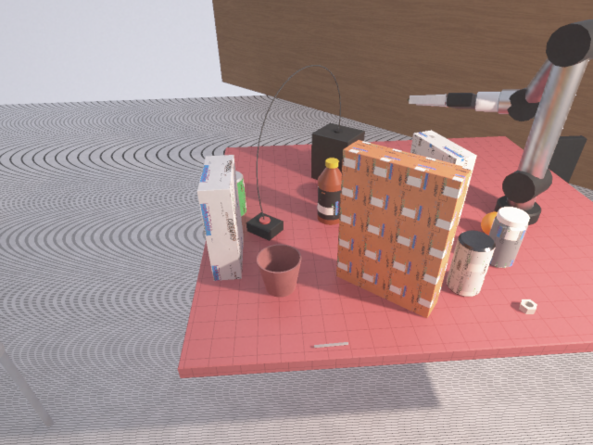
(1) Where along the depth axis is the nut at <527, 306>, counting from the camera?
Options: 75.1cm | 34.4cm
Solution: 75.1cm
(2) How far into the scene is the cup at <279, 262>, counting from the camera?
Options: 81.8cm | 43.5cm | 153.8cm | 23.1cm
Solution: 81.8cm
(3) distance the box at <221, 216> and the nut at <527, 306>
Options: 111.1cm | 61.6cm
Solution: 61.6cm
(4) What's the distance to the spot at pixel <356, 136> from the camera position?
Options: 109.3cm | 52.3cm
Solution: 109.3cm
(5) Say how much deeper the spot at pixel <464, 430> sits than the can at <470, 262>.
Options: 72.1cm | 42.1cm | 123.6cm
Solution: 72.1cm
